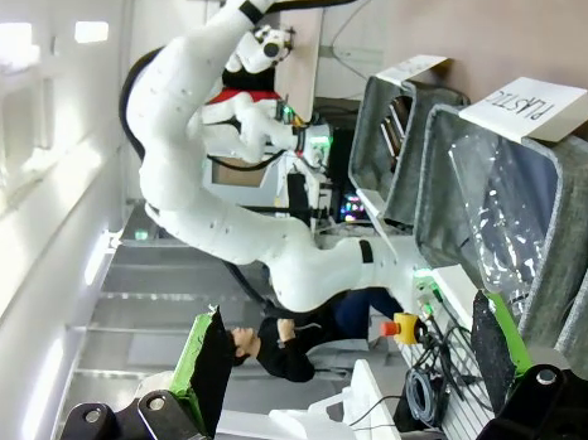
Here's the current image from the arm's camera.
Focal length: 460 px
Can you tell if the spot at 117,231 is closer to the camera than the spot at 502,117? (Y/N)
N

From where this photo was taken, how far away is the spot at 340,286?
0.92 m

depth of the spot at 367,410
1.11 m

